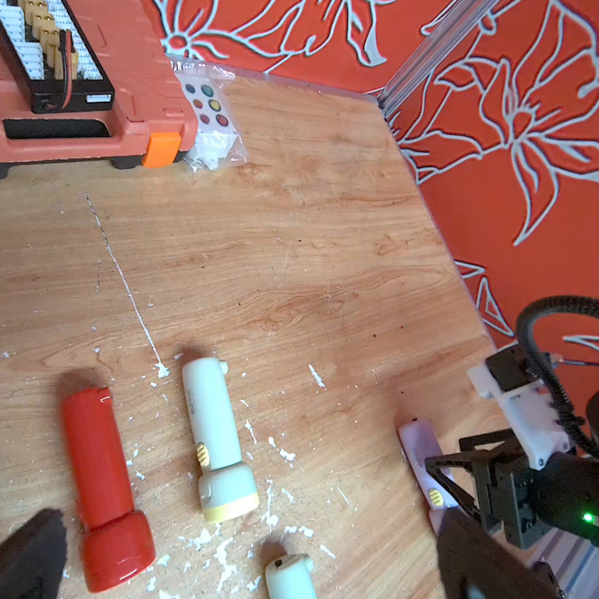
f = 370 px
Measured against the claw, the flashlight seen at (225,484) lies left.
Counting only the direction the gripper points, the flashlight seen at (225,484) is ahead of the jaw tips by 0.138 m.
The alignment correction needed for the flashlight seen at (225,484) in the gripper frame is 0.017 m left and 0.149 m down.
